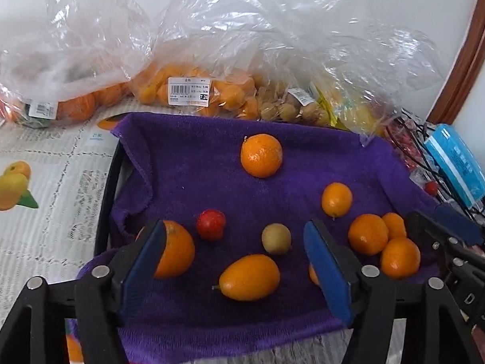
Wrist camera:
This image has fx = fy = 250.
Q1. Could you estimate how far the brown fruit located at (276, 238) is from the camera (cm)?
A1. The depth is 18.3 cm.

Q2. Width of the small red fruit located at (211, 223) please. [cm]
A2. 2.2 cm or so.

Q3. At what distance from the camera does the oval orange fruit located at (249, 277) appear (cm)?
A3. Maybe 14.8 cm.

Q4. Calculate the distance from the oval orange fruit located at (249, 277) to the purple towel located at (199, 169). [cm]
A4. Best guess: 12.5 cm.

Q5. Which lies at the greater depth: the purple towel or the small red fruit located at (211, 223)?
A5. The farther one is the purple towel.

